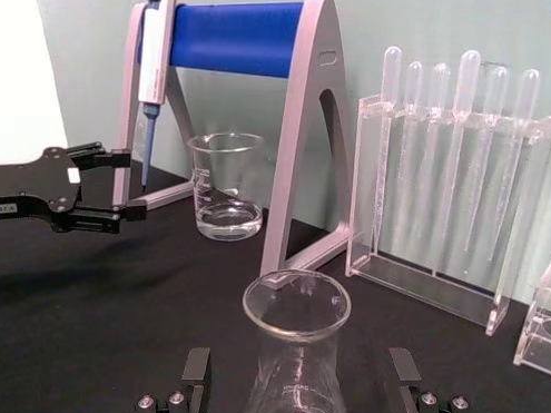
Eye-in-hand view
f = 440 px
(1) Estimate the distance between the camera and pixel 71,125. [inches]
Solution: 40.4 in.
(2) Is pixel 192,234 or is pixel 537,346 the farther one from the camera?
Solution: Pixel 192,234.
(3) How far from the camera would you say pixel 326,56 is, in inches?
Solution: 15.9 in.
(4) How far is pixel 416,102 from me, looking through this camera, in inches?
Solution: 15.3 in.
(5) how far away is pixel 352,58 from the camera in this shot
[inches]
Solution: 18.8 in.
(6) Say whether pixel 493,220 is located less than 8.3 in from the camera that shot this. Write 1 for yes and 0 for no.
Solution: 0
